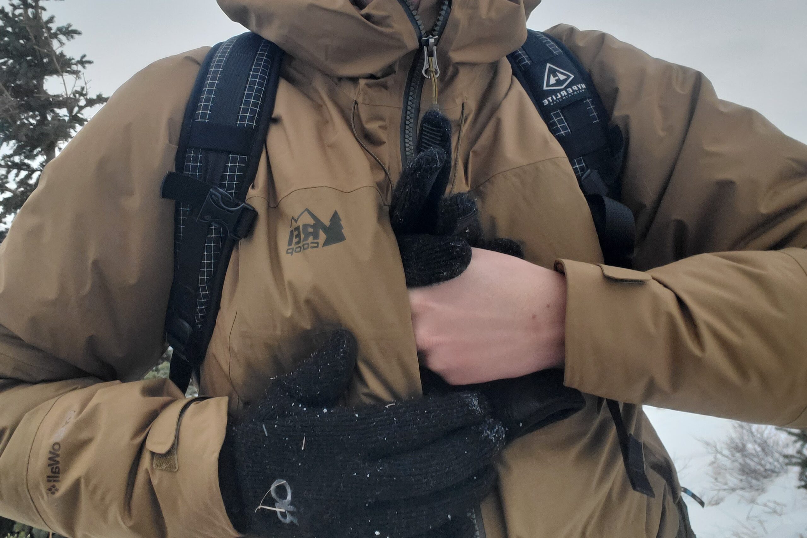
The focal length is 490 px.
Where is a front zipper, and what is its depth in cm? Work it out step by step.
Location: (411, 121)
Opposite edges: (403, 0), (475, 537)
Span in the image = √((475 - 403)² + (537 - 0)²) = 542 px
True span ≈ 47.5 cm
Depth = focal length · true span / span in the image = 490 · 47.5 / 542 = 42.9 cm
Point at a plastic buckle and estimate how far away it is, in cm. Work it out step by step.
Location: (228, 213)
Opposite edges: (205, 199), (251, 227)
Span in the image = √((251 - 205)² + (227 - 199)²) = 54 px
True span ≈ 4.2 cm
Depth = focal length · true span / span in the image = 490 · 4.2 / 54 = 38.1 cm
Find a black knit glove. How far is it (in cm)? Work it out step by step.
Location: (448, 257)
Opposite edges: (424, 116), (535, 429)
Span in the image = √((535 - 424)² + (429 - 116)²) = 332 px
True span ≈ 24.6 cm
Depth = focal length · true span / span in the image = 490 · 24.6 / 332 = 36.3 cm
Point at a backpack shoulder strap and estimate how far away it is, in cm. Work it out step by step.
Location: (591, 172)
Opposite edges: (556, 39), (653, 495)
Span in the image = √((653 - 556)² + (495 - 39)²) = 466 px
True span ≈ 41.4 cm
Depth = focal length · true span / span in the image = 490 · 41.4 / 466 = 43.5 cm
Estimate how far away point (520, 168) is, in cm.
40.5
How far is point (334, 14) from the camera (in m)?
0.394
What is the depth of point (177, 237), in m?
0.408
